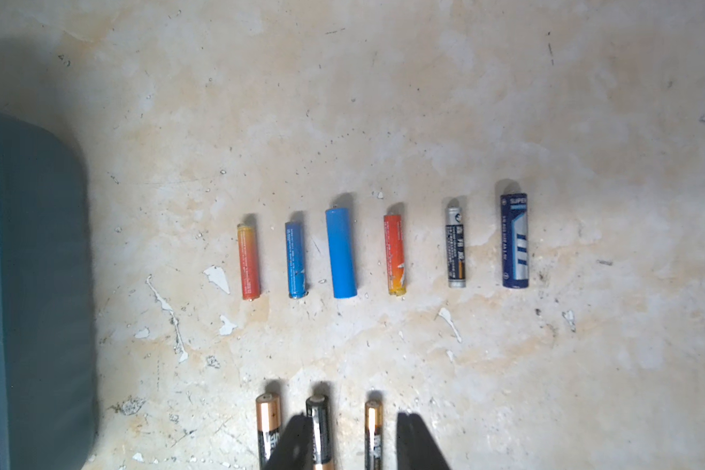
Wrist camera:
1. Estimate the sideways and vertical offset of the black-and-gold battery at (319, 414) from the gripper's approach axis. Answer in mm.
left: 12 millimeters, then down: 93 millimeters
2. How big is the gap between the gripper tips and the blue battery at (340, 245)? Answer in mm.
about 119 millimeters
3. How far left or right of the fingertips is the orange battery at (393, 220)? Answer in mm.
right: 30 millimeters
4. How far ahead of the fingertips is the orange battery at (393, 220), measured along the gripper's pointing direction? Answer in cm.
about 12 centimeters
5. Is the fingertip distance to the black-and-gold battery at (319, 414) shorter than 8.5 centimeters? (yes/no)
no
